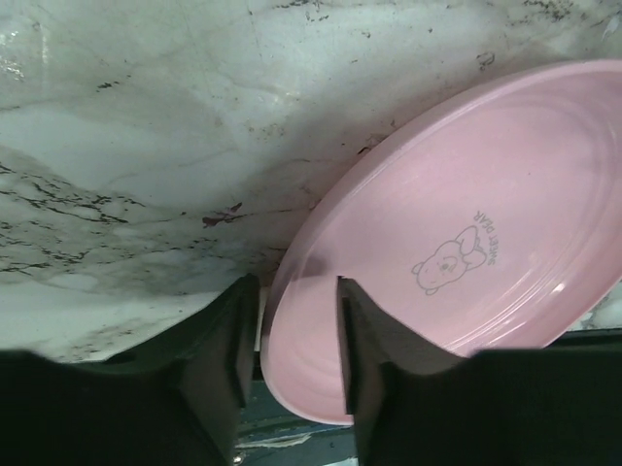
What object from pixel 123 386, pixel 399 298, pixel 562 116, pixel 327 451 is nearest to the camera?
pixel 123 386

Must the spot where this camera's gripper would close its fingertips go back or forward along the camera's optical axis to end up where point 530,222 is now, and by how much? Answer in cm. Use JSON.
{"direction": "forward", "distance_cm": 3.7}

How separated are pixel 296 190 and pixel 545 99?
95 millimetres

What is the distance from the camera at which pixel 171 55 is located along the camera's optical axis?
3.75 inches

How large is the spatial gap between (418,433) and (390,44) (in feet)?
0.342

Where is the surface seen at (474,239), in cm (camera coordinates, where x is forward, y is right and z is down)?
(18.2, 7.7, 0.1)

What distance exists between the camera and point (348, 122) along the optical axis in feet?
0.406

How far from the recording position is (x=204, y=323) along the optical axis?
93mm

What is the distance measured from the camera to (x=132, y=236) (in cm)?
12.3

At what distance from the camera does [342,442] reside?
28.7cm

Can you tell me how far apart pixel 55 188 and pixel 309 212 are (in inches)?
3.12

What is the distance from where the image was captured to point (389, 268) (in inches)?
6.71

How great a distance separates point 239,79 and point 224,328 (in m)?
0.067

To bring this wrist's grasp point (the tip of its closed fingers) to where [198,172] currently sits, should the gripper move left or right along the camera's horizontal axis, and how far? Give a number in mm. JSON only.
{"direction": "left", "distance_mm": 29}

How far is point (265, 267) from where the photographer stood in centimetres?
15.2

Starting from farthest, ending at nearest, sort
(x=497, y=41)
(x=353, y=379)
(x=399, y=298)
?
1. (x=399, y=298)
2. (x=497, y=41)
3. (x=353, y=379)

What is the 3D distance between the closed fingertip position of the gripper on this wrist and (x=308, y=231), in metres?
0.041

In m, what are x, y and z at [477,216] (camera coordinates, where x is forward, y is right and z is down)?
(0.171, 0.074, -0.009)

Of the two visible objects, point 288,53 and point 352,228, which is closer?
point 288,53

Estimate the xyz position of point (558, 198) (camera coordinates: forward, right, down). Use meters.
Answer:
(0.181, 0.117, -0.019)

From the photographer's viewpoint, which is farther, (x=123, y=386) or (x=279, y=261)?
(x=279, y=261)

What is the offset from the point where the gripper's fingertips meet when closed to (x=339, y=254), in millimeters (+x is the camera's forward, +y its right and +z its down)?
(5, 17, -12)

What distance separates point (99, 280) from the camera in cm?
12.9

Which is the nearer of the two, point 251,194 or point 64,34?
point 64,34

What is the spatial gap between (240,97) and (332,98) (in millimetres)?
28

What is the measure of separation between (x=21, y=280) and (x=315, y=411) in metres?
0.135

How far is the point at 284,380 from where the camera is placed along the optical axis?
166 mm
